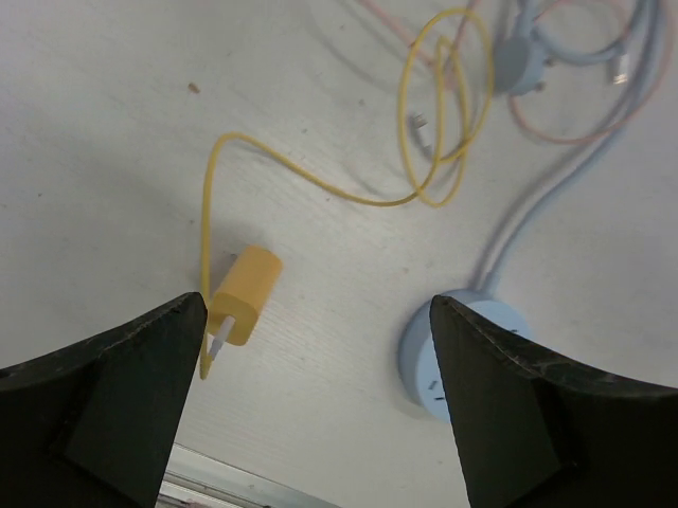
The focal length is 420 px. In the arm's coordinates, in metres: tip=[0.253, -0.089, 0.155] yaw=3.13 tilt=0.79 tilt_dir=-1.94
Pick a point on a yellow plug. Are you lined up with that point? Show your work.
Yellow plug: at (241, 296)
Where the gripper would land if lowered straight down: (263, 260)
Error right in the image ≈ -0.018 m
Error up in the image ≈ -0.015 m
Image right, in the arm's axes = (cos(yaw), sin(yaw)) = (cos(3.13), sin(3.13)) = (-1.000, 0.012)
Image up, in the arm's axes = (-sin(yaw), cos(yaw)) = (-0.012, -1.000)
Move = error right × image right + error up × image up = -0.018 × (-1.000, 0.012) + (-0.015) × (-0.012, -1.000) = (0.018, 0.015) m
New position = tip + move = (0.253, -0.089) + (0.018, 0.015) = (0.271, -0.074) m
Distance to move = √(0.018² + 0.015²) = 0.023 m
Lined up (within 0.02 m)? 0.023 ≥ 0.02, so no
